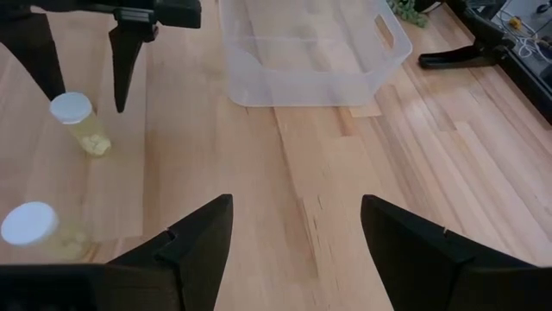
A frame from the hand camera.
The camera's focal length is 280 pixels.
Looking down from my wrist, is the white cap at pixel (31,221) off to my left? -> yep
Along the approach axis only, how far from the fingertips to the white cap at pixel (31,221) in metres? -> 0.047
In the gripper's frame of reference, is the white cap at pixel (31,221) up or down from the jaws' axis, and how much in metres? -> down: 0.039
